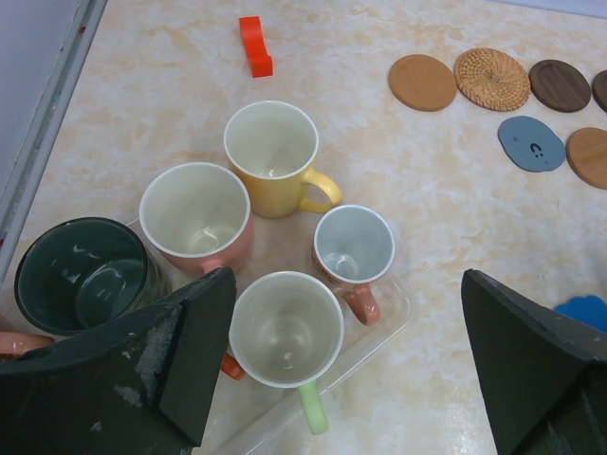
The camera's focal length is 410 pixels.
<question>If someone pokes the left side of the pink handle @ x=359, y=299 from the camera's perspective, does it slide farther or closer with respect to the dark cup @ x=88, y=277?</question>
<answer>farther</answer>
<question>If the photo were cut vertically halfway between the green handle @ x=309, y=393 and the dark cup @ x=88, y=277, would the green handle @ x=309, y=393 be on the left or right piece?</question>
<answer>right</answer>
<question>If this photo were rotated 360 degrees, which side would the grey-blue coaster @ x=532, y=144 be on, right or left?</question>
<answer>right</answer>
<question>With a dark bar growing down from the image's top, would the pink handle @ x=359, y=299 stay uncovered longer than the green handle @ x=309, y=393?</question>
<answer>no</answer>
